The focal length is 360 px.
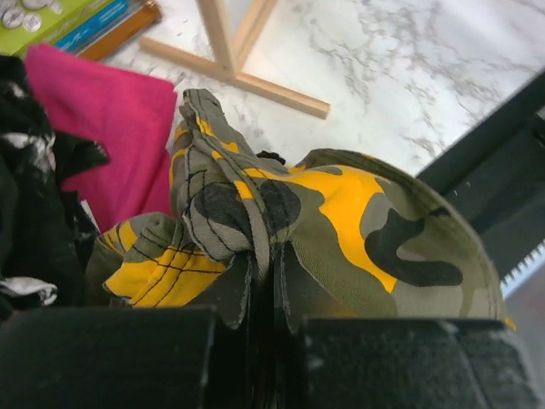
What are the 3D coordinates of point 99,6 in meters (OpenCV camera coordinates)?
(-0.224, -0.256, 0.454)

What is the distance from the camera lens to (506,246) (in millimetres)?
410

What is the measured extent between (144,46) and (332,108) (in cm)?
27.1

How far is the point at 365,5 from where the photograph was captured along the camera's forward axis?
0.495 m

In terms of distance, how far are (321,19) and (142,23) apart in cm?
24.8

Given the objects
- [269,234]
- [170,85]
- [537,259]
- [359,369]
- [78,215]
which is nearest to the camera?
[359,369]

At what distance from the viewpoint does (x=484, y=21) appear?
482 millimetres

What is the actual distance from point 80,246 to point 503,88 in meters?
0.529

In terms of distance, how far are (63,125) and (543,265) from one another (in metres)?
0.543

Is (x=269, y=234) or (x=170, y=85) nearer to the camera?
(x=269, y=234)

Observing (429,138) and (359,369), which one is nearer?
(359,369)

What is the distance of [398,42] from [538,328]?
0.387 metres

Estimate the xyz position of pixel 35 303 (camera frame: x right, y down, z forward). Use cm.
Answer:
(-16.1, 6.7, 24.0)

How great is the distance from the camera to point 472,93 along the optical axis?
45.9 cm

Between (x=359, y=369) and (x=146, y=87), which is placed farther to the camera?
(x=146, y=87)

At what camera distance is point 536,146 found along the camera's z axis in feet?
1.432

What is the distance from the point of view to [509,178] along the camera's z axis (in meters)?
0.428

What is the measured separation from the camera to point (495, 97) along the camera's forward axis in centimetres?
45.7

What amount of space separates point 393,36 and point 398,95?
0.291 ft

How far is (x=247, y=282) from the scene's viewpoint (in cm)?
9.5

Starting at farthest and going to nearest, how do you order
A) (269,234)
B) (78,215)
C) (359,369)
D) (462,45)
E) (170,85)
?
(462,45) > (170,85) > (78,215) > (269,234) > (359,369)

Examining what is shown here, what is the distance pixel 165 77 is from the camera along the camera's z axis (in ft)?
1.584

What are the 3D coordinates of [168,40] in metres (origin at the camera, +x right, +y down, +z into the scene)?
(-0.146, -0.231, 0.496)
